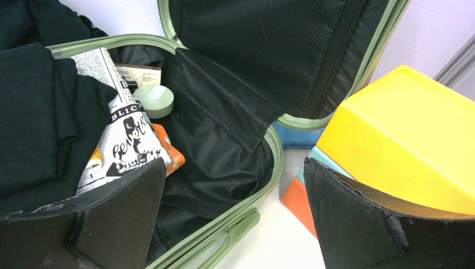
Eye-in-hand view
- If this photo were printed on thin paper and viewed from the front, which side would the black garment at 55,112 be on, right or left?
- Left
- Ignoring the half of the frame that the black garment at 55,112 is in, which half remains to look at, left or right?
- Right
